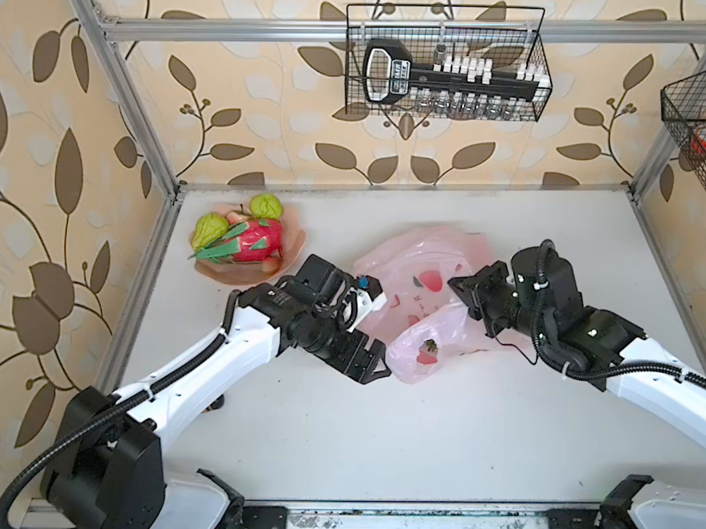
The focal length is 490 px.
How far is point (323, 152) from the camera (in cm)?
118.0
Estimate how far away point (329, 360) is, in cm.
72.6
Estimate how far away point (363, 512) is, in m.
0.79
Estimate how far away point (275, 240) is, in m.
1.04
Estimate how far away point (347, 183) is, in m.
1.26
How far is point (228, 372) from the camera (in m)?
0.52
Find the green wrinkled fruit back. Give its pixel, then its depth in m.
(267, 206), 1.068 m
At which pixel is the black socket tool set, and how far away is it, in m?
(500, 90), 0.860 m
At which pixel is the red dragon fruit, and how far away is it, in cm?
(257, 239), 101.3 cm
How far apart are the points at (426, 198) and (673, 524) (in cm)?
81.7
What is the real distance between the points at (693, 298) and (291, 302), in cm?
93.2
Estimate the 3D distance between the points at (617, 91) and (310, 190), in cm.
72.9
